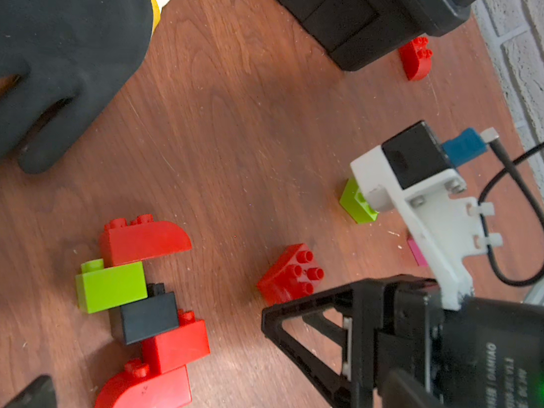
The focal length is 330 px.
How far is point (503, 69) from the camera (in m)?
0.63
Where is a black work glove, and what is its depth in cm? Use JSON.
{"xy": [50, 15], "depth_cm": 20.7}
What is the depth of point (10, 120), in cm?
17.6
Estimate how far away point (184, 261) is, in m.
0.23
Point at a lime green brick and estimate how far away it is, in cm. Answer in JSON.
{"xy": [109, 287], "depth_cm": 17.5}
